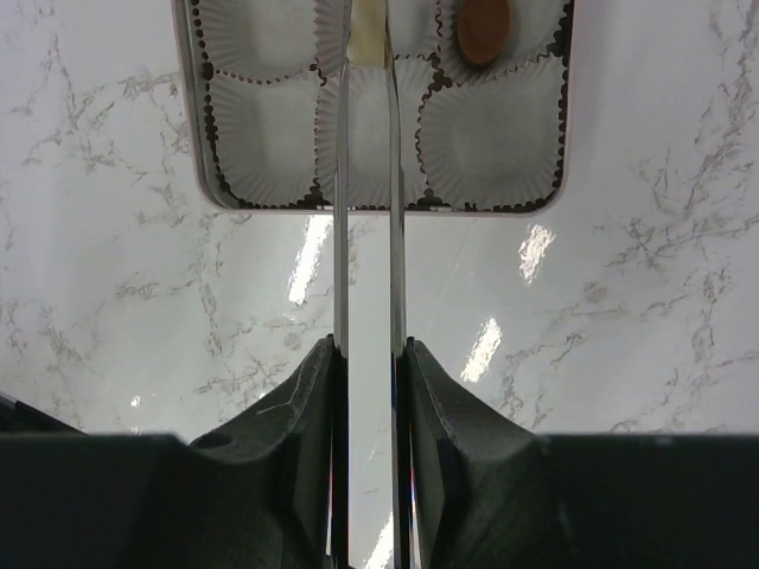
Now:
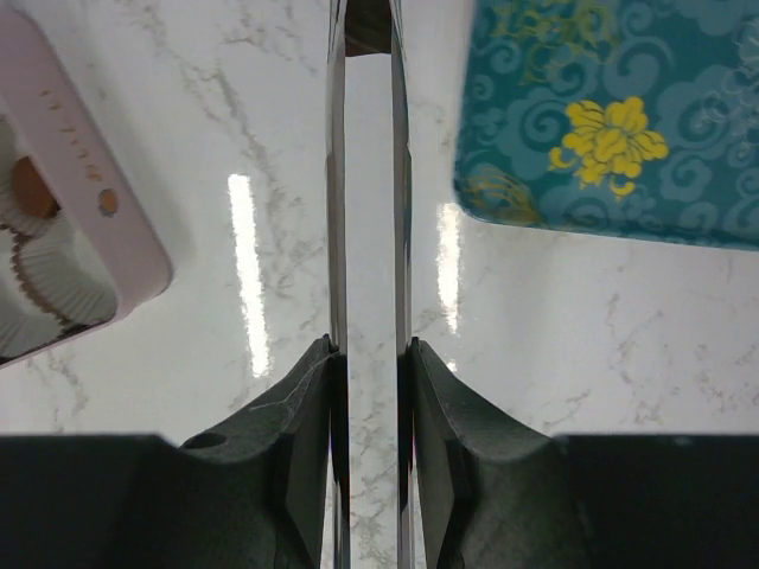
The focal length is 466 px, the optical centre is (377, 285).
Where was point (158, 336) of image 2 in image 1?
[480, 249]
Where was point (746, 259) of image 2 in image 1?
out of view
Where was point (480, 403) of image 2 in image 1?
on the gripper
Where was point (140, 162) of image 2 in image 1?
[591, 49]
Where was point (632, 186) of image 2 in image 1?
out of view
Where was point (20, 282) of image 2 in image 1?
[417, 126]
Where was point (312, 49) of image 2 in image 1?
out of view
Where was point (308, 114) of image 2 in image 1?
out of view
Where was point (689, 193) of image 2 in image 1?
out of view
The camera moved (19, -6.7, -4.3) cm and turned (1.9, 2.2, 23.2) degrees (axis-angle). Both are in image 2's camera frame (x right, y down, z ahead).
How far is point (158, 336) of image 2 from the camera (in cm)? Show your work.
Match in image 1: (480, 249)
Lens distortion: small
Without the rotation = (480, 249) rotated by (-1.9, -2.2, -23.2) degrees = (442, 231)
Parallax in x = 442 - 158 = 284 px
Pixels from centre = 442 - 377 = 65 px
Depth = (focal length × move right - pixels from centre × move ahead) / parallax = (466 × 19 - 65 × (-4.3)) / 284 = (8854 - (-279.5)) / 284 = 9133.5 / 284 = 32.2 cm
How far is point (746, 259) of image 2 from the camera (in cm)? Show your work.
Match in image 1: out of view, so can't triangulate
Estimated depth ≈ 28.1 cm
